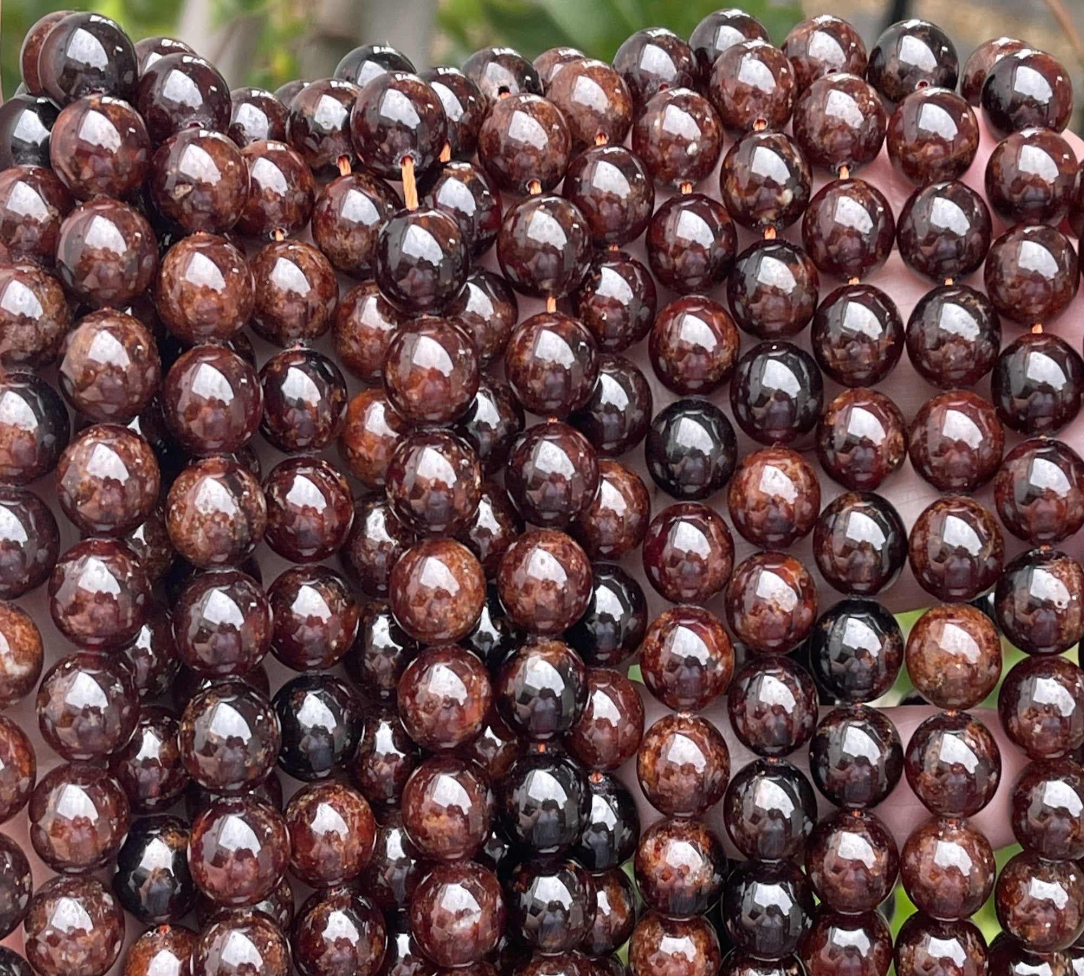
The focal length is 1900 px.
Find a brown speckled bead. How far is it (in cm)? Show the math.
Location: (211, 400)
Opposite edges: (205, 345), (219, 453)
Apparent size = sqrt((219 - 205)^2 + (453 - 345)^2) = 109 px
Real size ≈ 1.0 cm
Distance = focal length * real size / apparent size = 1900 * 1.0 / 109 = 17.4 cm
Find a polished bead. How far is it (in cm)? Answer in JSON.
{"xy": [683, 764], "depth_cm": 17.9}
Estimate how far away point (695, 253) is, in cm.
18.4
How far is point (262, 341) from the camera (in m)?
0.189
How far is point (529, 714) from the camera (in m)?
0.176
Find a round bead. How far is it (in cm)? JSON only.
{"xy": [947, 868], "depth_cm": 17.8}
